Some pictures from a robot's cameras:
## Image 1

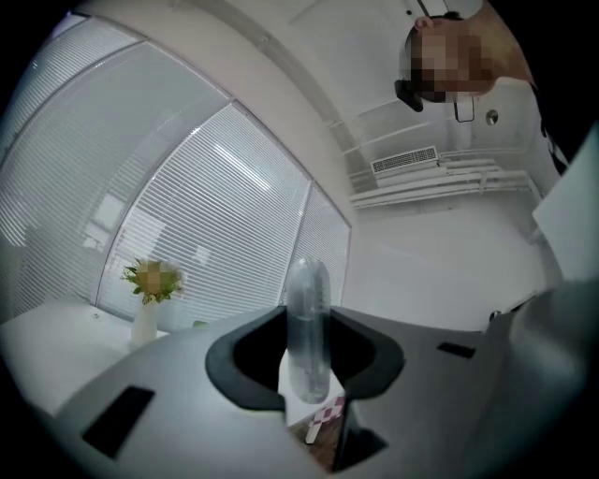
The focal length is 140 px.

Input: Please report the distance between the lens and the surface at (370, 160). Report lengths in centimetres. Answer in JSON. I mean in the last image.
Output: {"result_cm": 189}
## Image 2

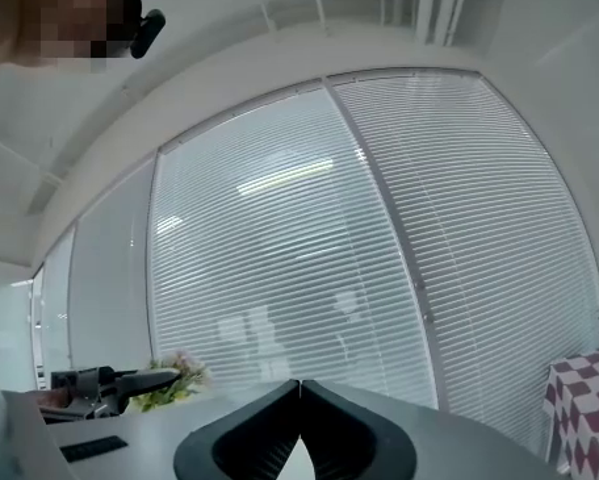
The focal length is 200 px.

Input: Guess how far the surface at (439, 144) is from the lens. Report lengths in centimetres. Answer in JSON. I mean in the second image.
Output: {"result_cm": 71}
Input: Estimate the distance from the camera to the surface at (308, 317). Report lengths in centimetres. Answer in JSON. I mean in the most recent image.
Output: {"result_cm": 59}
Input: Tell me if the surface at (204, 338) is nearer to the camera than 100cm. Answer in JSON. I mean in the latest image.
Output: {"result": true}
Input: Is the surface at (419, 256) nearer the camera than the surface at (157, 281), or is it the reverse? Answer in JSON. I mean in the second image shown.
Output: {"result": "surface at (419, 256)"}
